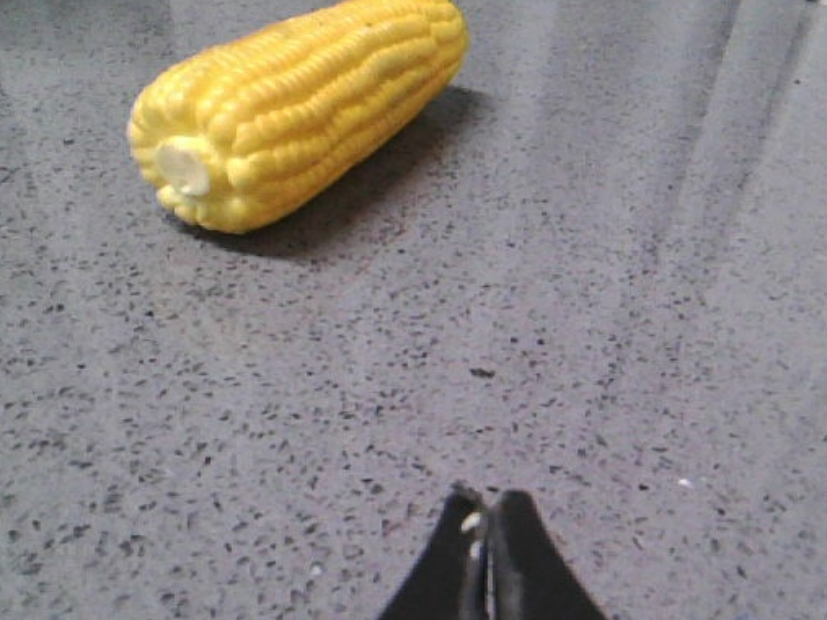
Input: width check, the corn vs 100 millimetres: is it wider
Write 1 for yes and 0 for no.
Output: 0
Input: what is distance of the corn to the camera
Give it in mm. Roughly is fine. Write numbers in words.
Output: Two hundred twenty-four millimetres
